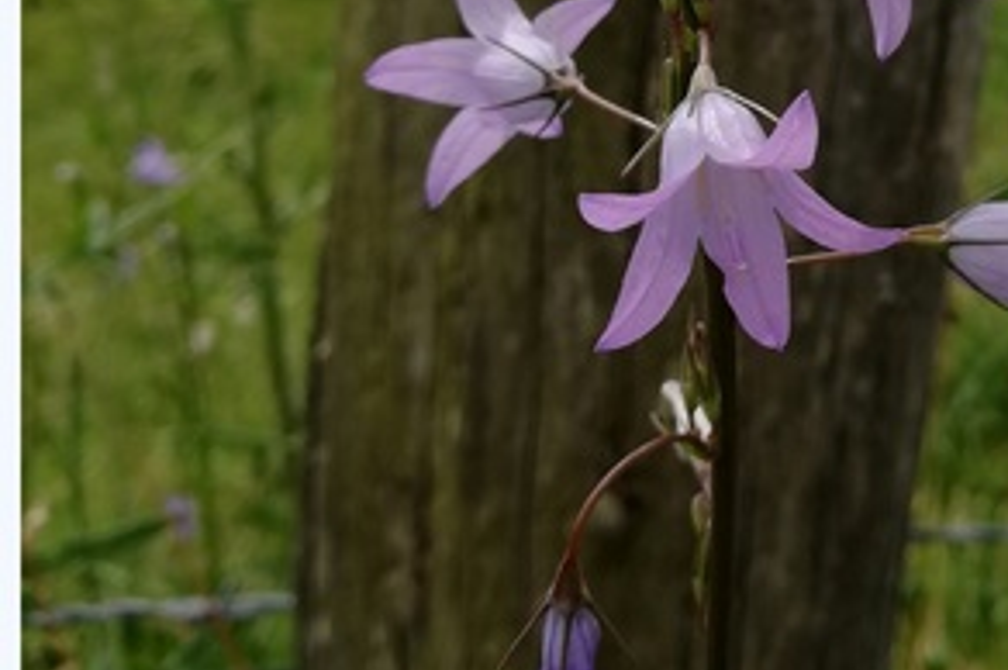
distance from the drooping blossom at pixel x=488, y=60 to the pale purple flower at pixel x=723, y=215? Roughly 6.2 centimeters.
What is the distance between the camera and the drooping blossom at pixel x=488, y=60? It's roughly 47.4 centimeters from the lens.
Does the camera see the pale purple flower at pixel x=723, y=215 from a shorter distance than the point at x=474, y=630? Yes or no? Yes
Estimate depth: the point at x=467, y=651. Somewhere near 65.9 centimeters.
